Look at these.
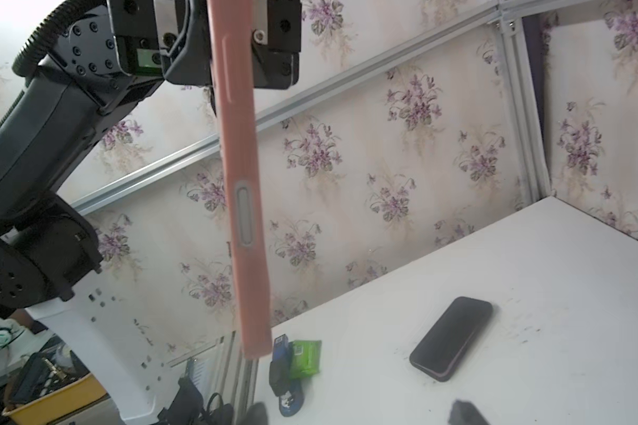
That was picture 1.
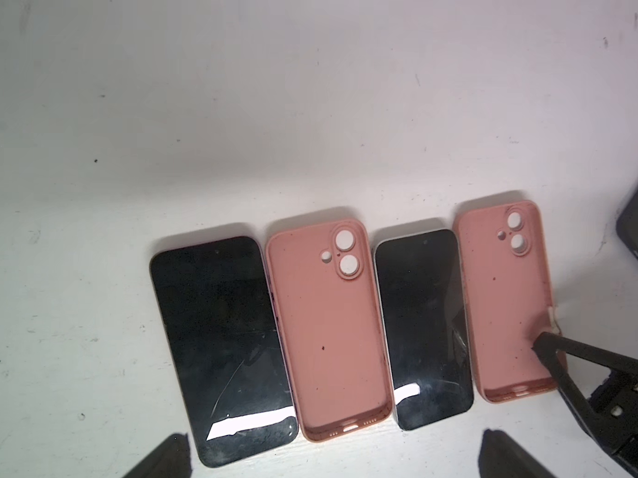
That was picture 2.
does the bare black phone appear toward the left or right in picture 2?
left

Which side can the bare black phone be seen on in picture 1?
right

